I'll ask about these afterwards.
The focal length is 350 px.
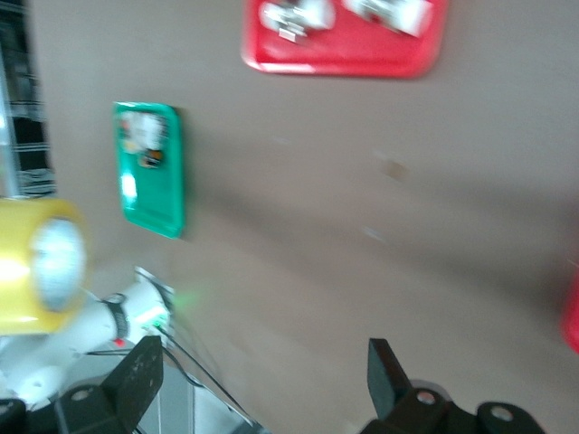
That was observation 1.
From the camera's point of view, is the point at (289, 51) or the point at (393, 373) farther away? the point at (289, 51)
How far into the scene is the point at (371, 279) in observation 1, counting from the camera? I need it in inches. about 24.0 inches
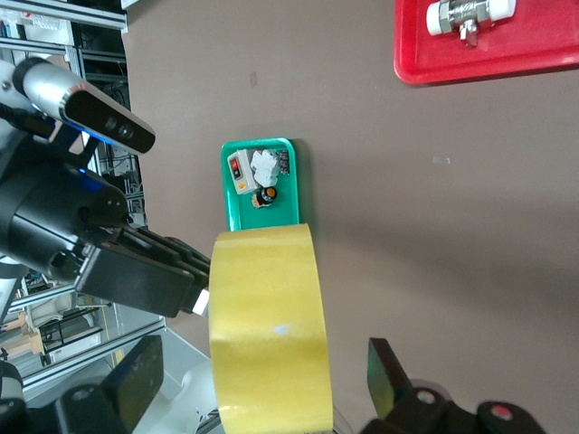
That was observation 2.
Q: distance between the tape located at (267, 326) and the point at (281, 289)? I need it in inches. about 0.7 inches
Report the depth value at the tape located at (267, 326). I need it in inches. about 6.3 inches
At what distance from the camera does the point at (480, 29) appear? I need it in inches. about 19.0 inches
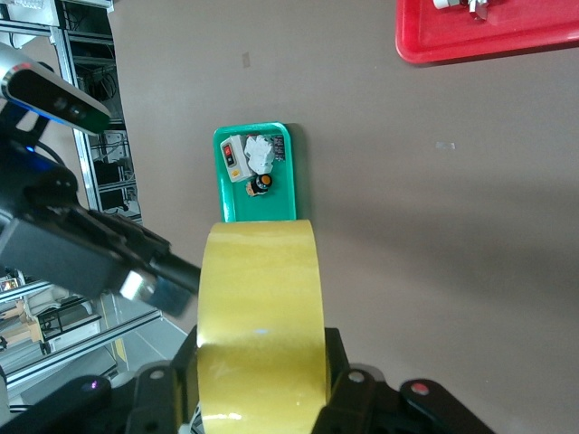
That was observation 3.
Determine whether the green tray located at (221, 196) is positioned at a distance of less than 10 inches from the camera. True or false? false
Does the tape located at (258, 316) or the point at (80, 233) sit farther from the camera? the point at (80, 233)
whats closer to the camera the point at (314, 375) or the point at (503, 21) the point at (314, 375)
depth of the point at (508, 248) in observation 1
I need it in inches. about 18.5 inches
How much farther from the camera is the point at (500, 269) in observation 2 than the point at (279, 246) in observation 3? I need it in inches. 14.5 inches
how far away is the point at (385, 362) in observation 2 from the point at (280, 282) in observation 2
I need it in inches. about 2.5 inches
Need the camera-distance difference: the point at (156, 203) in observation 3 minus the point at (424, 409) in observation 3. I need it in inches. about 45.6 inches
